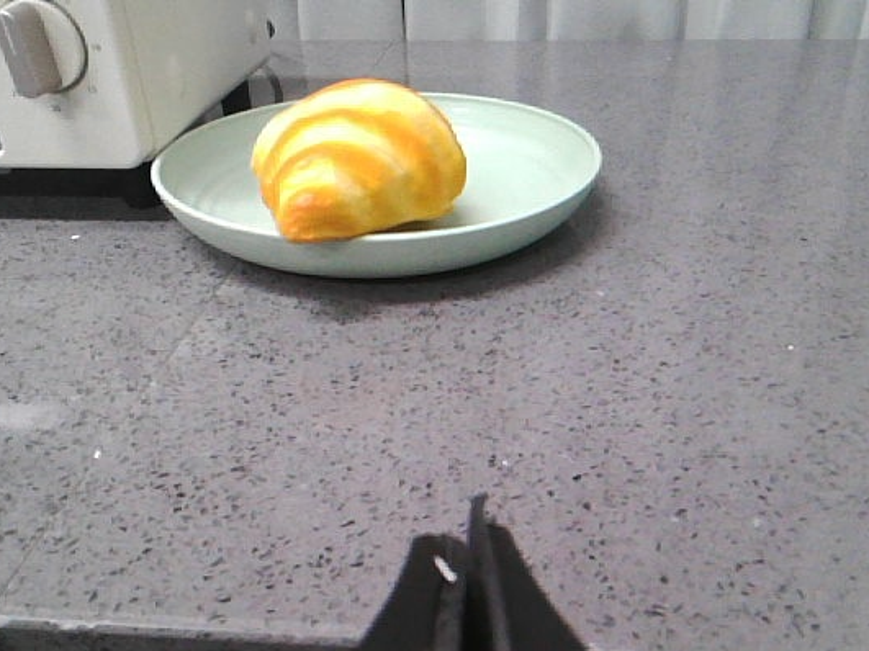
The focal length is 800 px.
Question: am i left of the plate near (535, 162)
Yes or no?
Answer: Yes

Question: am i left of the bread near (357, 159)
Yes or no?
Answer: No

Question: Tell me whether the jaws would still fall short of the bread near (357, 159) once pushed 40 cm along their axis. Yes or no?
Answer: No

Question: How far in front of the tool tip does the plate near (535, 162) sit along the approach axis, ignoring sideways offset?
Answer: I'd say 31.1 cm.

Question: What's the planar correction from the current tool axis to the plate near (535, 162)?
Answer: Move 3.8 cm right and 2.9 cm up.

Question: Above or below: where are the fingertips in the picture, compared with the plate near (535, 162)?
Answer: In the picture, the fingertips are below the plate near (535, 162).

